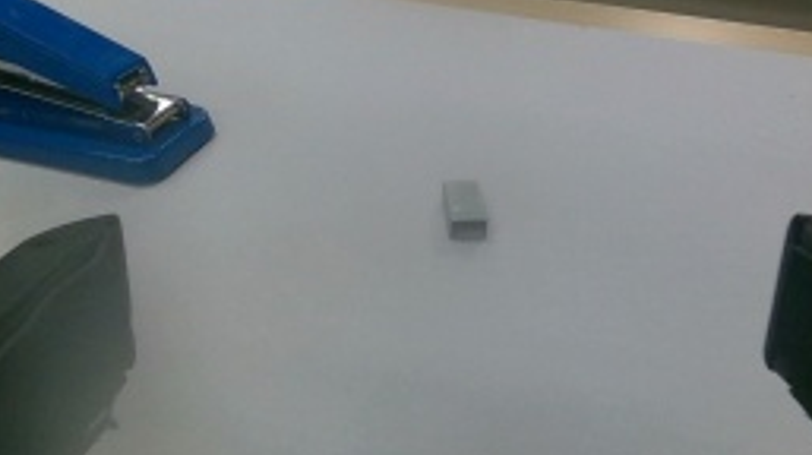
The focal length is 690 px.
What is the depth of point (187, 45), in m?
0.369
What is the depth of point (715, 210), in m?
0.247
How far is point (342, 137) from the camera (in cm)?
28.9
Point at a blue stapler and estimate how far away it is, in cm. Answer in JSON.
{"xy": [39, 93], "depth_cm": 27.4}
